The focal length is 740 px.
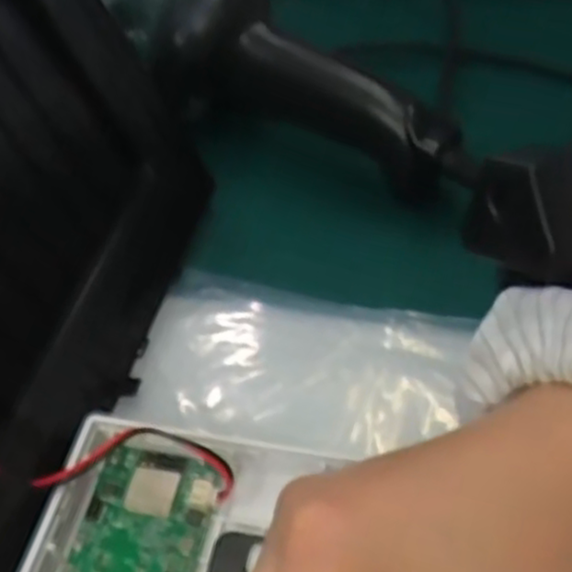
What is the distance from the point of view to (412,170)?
340 millimetres

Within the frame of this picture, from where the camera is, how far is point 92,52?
0.290 m

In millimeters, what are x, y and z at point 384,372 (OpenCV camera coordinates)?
(37, 32, 274)

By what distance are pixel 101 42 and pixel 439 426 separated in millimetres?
199

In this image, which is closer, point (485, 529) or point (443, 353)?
point (485, 529)

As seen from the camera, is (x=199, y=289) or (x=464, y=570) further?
(x=199, y=289)

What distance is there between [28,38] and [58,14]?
0.018m

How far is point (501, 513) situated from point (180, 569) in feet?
0.353

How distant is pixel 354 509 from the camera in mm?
161

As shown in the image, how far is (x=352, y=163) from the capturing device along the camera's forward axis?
0.361 meters

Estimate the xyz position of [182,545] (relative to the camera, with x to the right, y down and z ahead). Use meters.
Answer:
(-0.032, 0.081, 0.226)

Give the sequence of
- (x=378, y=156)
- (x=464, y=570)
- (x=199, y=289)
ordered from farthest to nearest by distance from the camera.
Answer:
(x=378, y=156)
(x=199, y=289)
(x=464, y=570)

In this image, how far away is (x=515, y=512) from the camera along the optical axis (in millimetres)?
159

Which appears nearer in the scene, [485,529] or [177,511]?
[485,529]

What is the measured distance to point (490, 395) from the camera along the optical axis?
7.89 inches

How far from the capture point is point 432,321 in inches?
11.52

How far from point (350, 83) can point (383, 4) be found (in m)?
0.164

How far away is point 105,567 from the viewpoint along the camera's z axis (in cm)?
22.3

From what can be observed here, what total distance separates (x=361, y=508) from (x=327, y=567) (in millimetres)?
15

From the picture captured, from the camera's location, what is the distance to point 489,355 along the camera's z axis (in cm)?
19.7

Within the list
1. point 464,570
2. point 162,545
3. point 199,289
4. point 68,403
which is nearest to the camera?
point 464,570

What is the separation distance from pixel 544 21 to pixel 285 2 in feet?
0.549

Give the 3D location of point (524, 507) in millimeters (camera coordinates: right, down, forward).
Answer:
(52, 48, 160)
